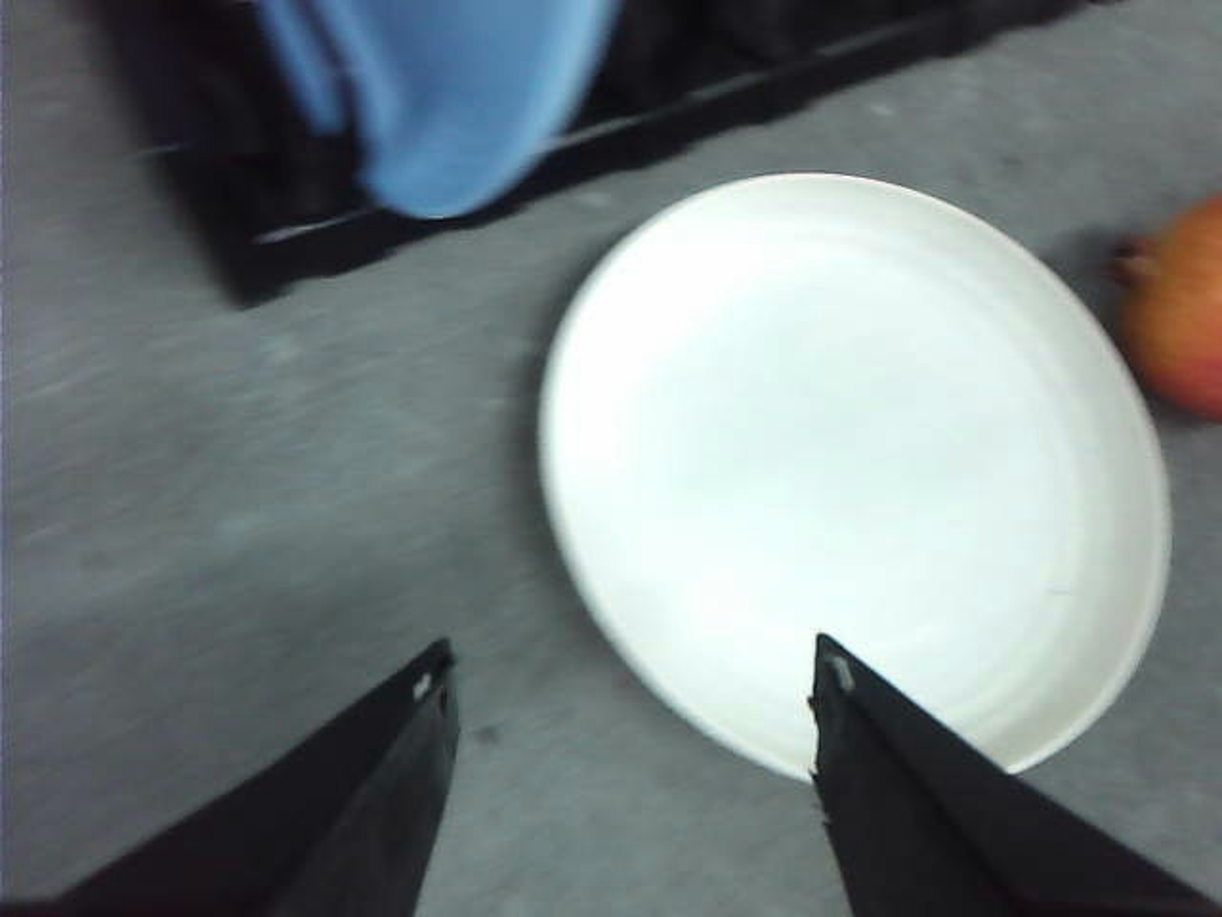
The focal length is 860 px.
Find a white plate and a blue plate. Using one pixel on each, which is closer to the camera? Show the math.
White plate: pixel (833, 415), depth ≈ 30.5 cm
Blue plate: pixel (464, 86), depth ≈ 26.5 cm
Comparison: 26.5 < 30.5
Closer to the camera: blue plate
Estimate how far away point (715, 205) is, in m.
0.298
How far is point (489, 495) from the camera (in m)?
0.283
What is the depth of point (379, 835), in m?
0.090
